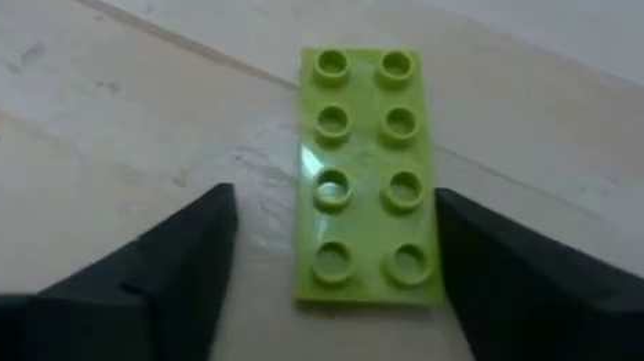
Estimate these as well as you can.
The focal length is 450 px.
> I'm about to grab the lime green brick. How wide is it in centimeters?
2.8 cm
> How long is the lime green brick at its longest point in centimeters?
5.8 cm
